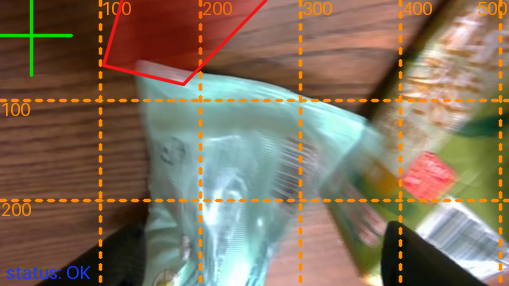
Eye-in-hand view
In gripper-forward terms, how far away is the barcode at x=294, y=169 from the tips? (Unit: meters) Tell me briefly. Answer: Something like 0.044 meters.
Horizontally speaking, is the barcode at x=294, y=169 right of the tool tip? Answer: Yep.
